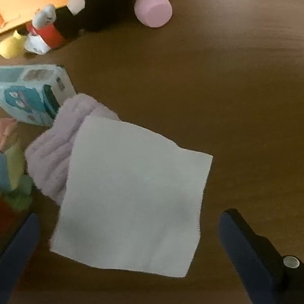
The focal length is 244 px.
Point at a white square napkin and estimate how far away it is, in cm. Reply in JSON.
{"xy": [133, 202], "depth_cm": 11.3}
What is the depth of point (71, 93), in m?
0.178
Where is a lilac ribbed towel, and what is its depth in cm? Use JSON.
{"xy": [62, 147], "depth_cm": 11.8}
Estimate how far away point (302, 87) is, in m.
0.171
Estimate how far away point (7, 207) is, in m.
0.143
